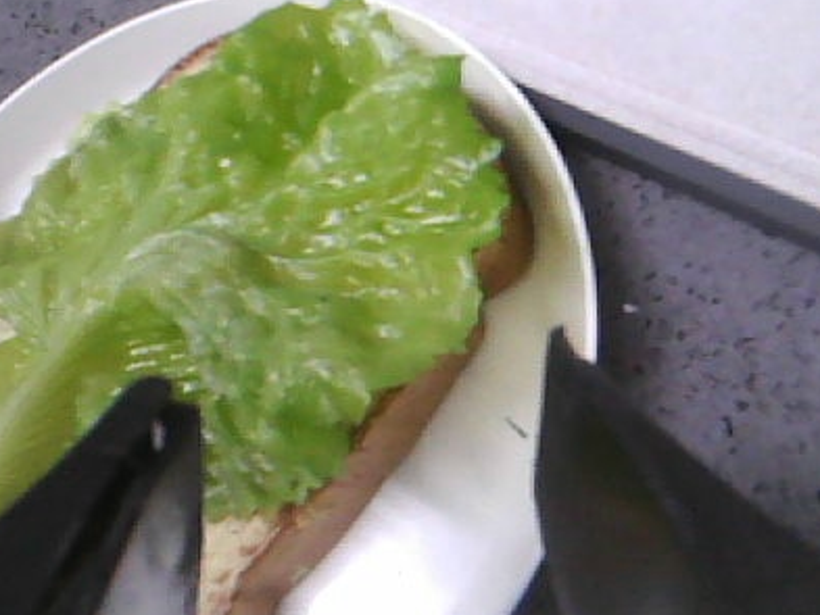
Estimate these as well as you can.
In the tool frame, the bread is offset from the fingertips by 1.8 cm left, 5.9 cm down and 4.9 cm forward.
